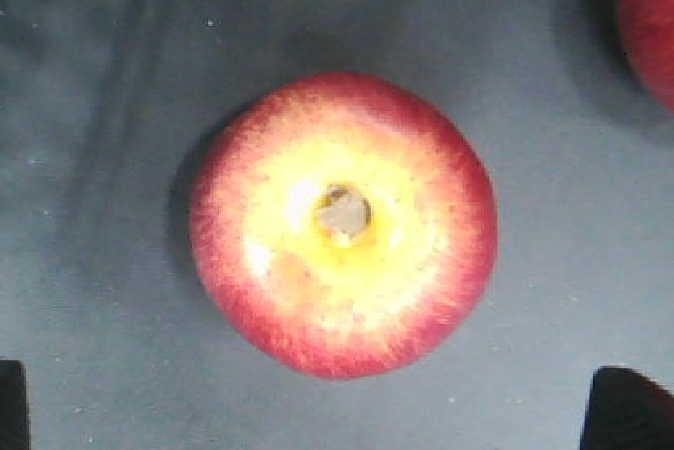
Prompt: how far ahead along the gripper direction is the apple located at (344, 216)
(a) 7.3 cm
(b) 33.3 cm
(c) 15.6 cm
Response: a

